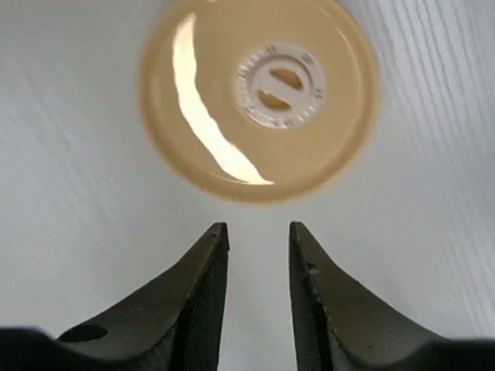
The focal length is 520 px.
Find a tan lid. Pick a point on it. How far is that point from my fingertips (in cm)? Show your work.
Where the fingertips would meet: at (254, 228), depth ≈ 14.9 cm
Tan lid: at (260, 91), depth ≈ 25.1 cm
Ahead = object depth - fingertip depth = 25.1 - 14.9 = 10.2 cm
Right of the fingertips ≈ 0.0 cm
Down from the fingertips ≈ -5.3 cm
Distance = √(ahead² + right² + down²) = √(10.2² + 0.0² + (-5.3)²) = 11.5 cm
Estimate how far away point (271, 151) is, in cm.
26.3
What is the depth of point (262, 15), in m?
0.23
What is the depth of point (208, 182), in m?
0.27
